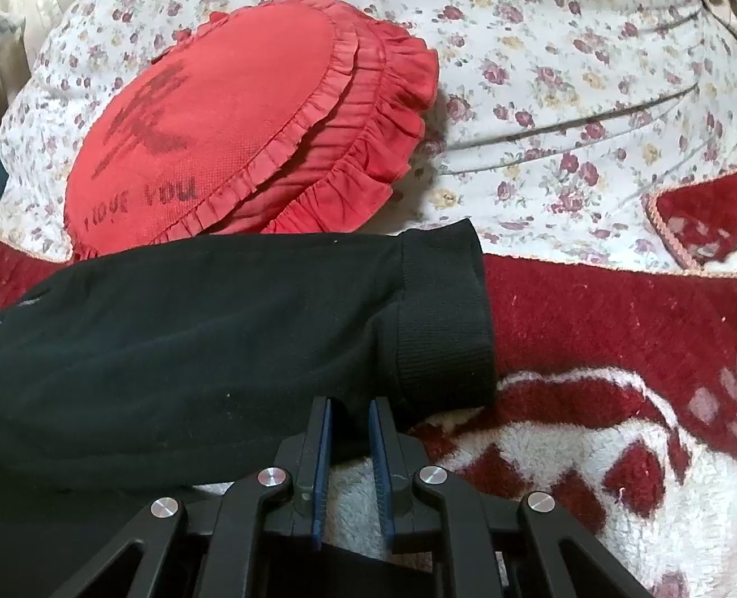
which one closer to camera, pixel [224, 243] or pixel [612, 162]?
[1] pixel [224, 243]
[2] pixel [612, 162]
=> [1] pixel [224, 243]
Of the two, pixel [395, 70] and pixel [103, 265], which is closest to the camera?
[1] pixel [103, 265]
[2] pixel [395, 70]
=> [1] pixel [103, 265]
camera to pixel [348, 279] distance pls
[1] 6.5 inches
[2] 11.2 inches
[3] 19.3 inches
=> [1] 6.5 inches
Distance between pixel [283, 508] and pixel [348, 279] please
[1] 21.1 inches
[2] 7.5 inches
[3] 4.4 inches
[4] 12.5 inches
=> [3] 4.4 inches
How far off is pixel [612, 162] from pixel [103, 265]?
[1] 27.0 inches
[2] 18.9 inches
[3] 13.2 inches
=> [2] 18.9 inches
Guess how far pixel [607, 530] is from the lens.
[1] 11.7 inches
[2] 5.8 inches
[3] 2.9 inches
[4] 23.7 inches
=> [3] 2.9 inches
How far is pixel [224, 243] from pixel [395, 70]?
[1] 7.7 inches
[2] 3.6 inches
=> [1] 7.7 inches
